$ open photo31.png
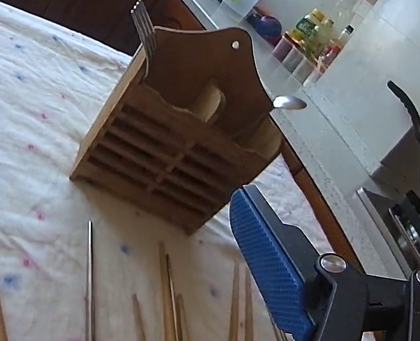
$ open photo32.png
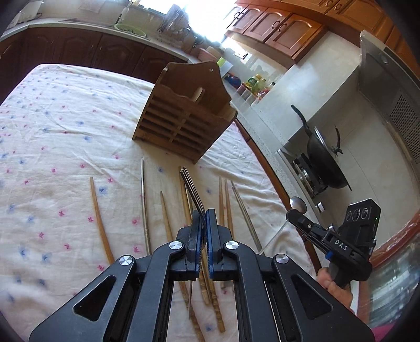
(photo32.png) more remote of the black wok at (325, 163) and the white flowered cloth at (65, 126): the black wok
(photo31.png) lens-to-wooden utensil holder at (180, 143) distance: 301 mm
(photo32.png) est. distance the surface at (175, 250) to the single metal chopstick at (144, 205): 149 mm
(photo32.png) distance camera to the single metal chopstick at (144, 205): 209 mm
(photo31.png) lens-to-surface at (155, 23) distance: 1223 mm
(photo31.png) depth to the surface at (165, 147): 302 mm
